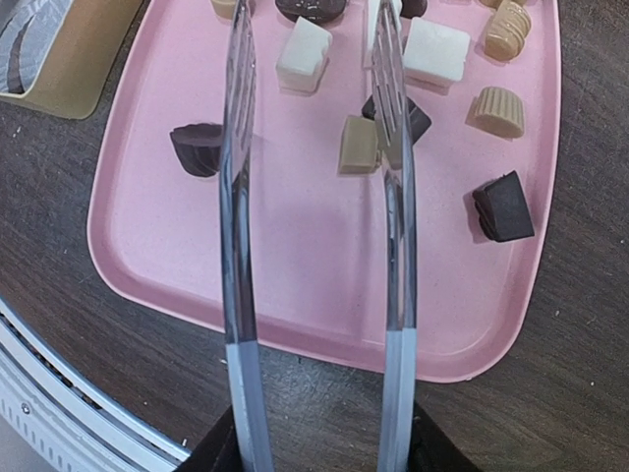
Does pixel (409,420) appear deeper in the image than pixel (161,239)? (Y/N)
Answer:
N
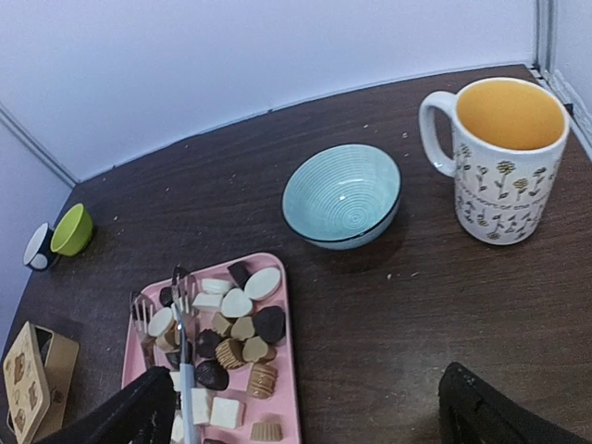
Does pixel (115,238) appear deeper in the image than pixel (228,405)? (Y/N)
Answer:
Y
